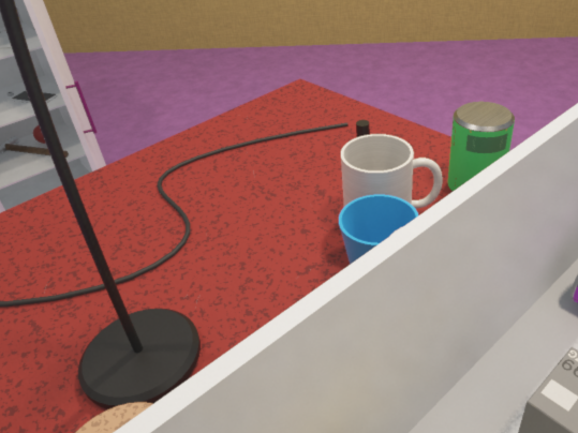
1. So how far away from us is point column 175, row 128 in this picture? A rough figure will do. Reply in plain English.
It's about 2.5 metres away.
2. Tell me the distance from the camera to point column 130, row 149. A rough figure will do. Reply in plain English.
I'd estimate 2.4 metres.
3. Between point column 198, row 351 and point column 436, row 87, which is further from where the shot was taken? Reply in plain English.
Point column 436, row 87 is deeper.
4. camera to point column 76, row 173 distance pls
A rough figure will do. Reply in plain English.
Depth: 2.3 metres.
5. distance from camera to point column 154, row 333? A rough figure will do. Reply in plain English.
Point column 154, row 333 sits about 0.5 metres away.
